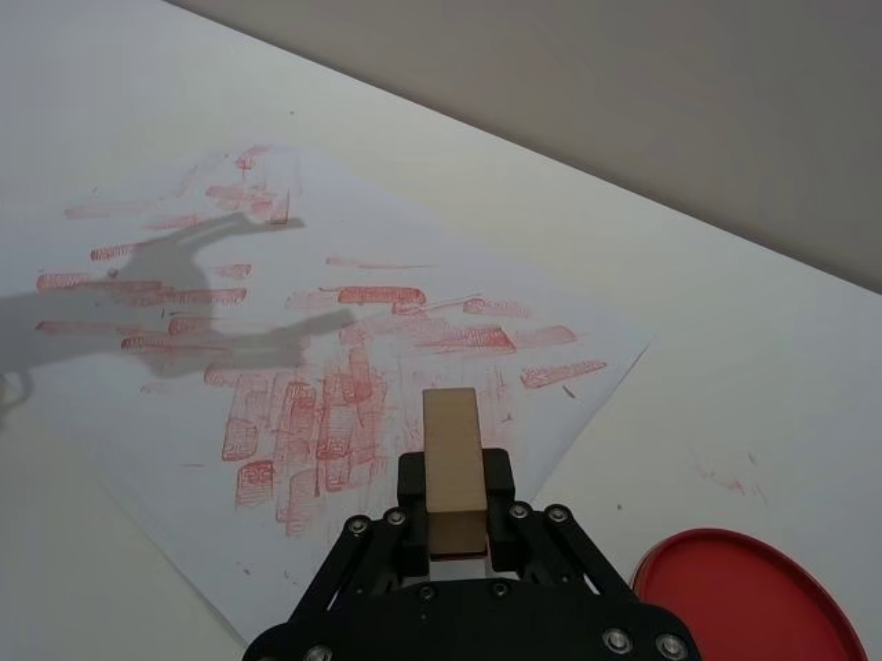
Tell me how far into the scene the stamp sits, measured from the camera.
Answer:
about 160 mm
How wide does the hand have to open to take the stamp?
Answer:
about 17 mm
Actual length of the stamp, please.
Answer:
about 50 mm
